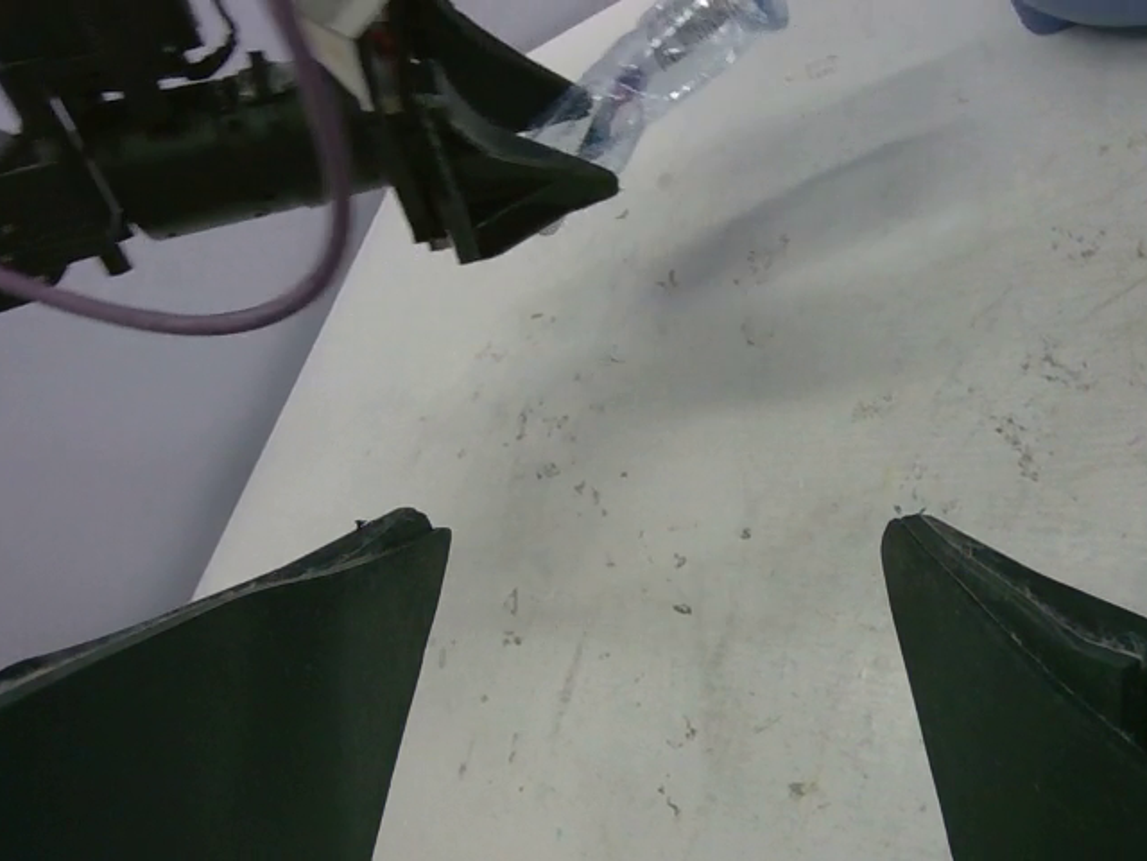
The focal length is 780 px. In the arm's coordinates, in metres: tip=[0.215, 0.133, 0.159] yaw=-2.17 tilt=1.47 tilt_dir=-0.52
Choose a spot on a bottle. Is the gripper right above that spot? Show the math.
Bottle: at (690, 36)
Going straight down, the gripper lands at: (977, 693)
Error right in the image ≈ -0.025 m
Error up in the image ≈ 0.252 m
Image right, in the arm's axes = (cos(yaw), sin(yaw)) = (cos(-2.17), sin(-2.17)) = (-0.564, -0.826)
Image up, in the arm's axes = (-sin(yaw), cos(yaw)) = (0.826, -0.564)
Move = error right × image right + error up × image up = -0.025 × (-0.564, -0.826) + 0.252 × (0.826, -0.564) = (0.222, -0.121) m
Target = tip + move = (0.215, 0.133) + (0.222, -0.121) = (0.437, 0.012) m
Length of the move = √(0.222² + (-0.121)²) = 0.253 m
Lined up (within 0.02 m)? 0.253 ≥ 0.02, so no
